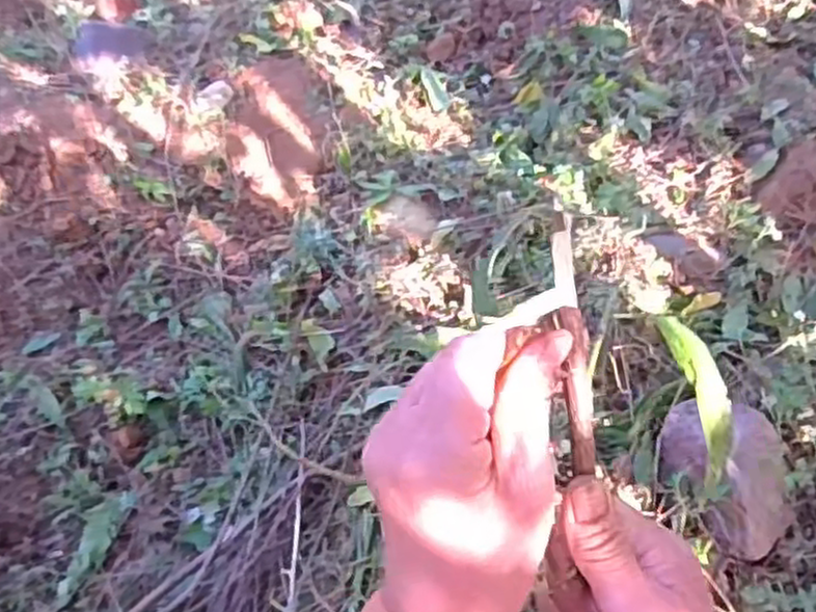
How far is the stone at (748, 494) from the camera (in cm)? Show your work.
Edge pixels: (740, 403), (741, 559)
True span ≈ 17.0 cm
Span in the image = √((741 − 740)² + (559 − 403)²) = 156 px
Focal length ≈ 790 px
Distance = focal length × true span ÷ span in the image = 790 × 17.0 ÷ 156 = 86.1 cm
